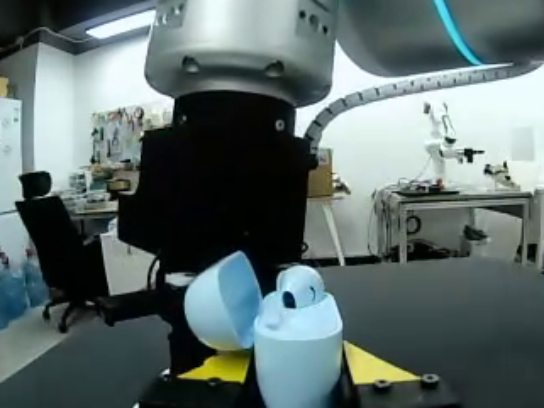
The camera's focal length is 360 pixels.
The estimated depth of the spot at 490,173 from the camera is 216 centimeters.
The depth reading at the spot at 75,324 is 221 centimeters.
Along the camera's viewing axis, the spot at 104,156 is 345 centimeters out.
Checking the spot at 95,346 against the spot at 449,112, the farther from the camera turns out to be the spot at 449,112.
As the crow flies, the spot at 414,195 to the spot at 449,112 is 121 centimeters.
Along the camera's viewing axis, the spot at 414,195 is 213 centimeters out.
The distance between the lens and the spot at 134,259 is 213 centimeters.
